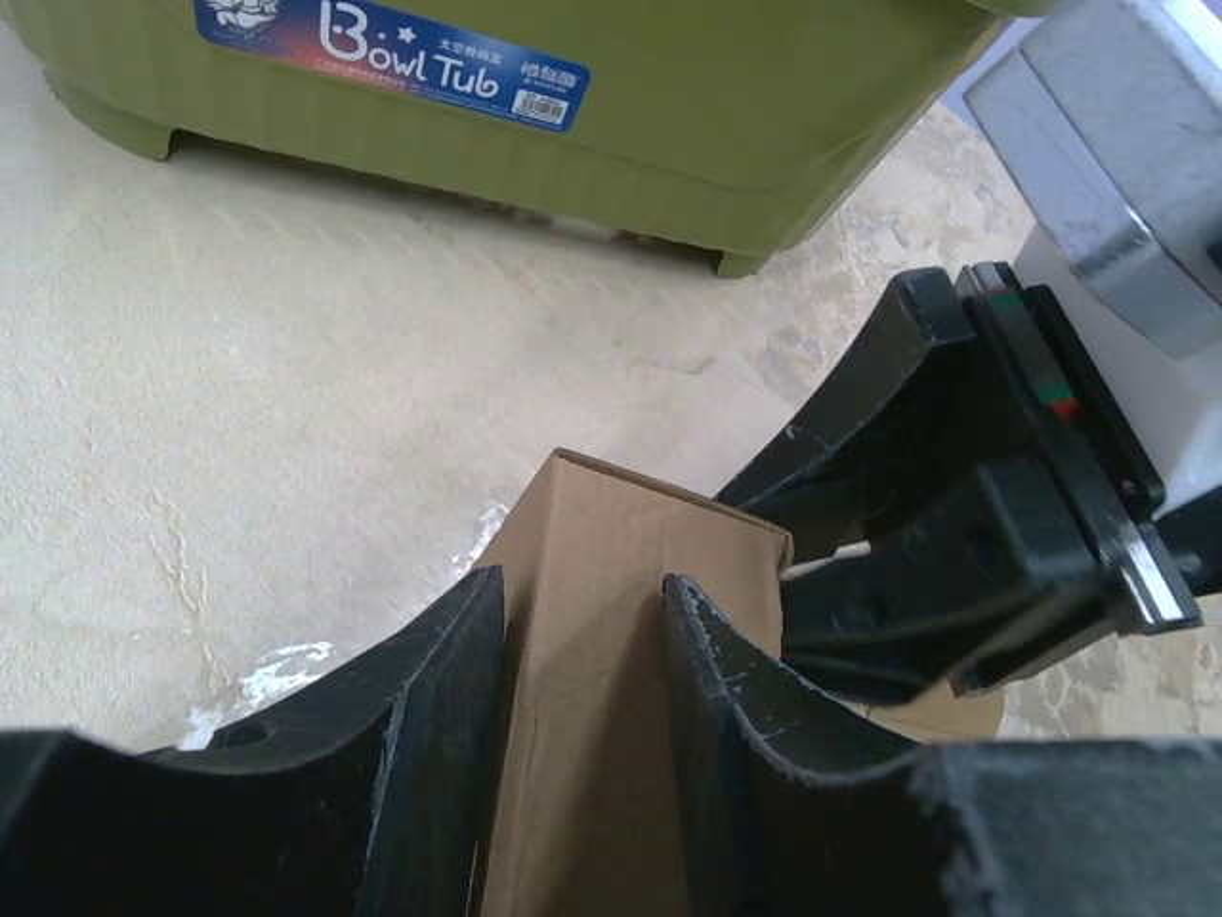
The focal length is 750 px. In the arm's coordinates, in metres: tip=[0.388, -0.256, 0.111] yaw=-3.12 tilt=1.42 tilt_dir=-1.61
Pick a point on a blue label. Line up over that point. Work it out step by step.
Blue label: at (363, 42)
Where the gripper would land: (582, 587)
Gap right in the image ≈ -0.072 m
Gap up in the image ≈ 0.178 m
Image right, in the arm's axes = (cos(yaw), sin(yaw)) = (cos(-3.12), sin(-3.12)) = (-1.000, -0.022)
Image up, in the arm's axes = (-sin(yaw), cos(yaw)) = (0.022, -1.000)
Move = gap right · image right + gap up · image up = -0.072 · (-1.000, -0.022) + 0.178 · (0.022, -1.000) = (0.076, -0.176) m
New position = tip + move = (0.388, -0.256) + (0.076, -0.176) = (0.464, -0.432) m
Distance to move = √(0.076² + (-0.176)²) = 0.192 m
Lined up before moving (within 0.02 m)? 0.192 ≥ 0.02, so no
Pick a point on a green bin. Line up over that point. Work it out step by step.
Green bin: at (715, 125)
Where the gripper would land: (582, 587)
Gap right in the image ≈ 0.049 m
Gap up in the image ≈ 0.193 m
Image right, in the arm's axes = (cos(yaw), sin(yaw)) = (cos(-3.12), sin(-3.12)) = (-1.000, -0.022)
Image up, in the arm's axes = (-sin(yaw), cos(yaw)) = (0.022, -1.000)
Move = gap right · image right + gap up · image up = 0.049 · (-1.000, -0.022) + 0.193 · (0.022, -1.000) = (-0.045, -0.194) m
New position = tip + move = (0.388, -0.256) + (-0.045, -0.194) = (0.343, -0.450) m
Distance to move = √((-0.045)² + (-0.194)²) = 0.199 m
Lined up before moving (within 0.02 m)? 0.199 ≥ 0.02, so no
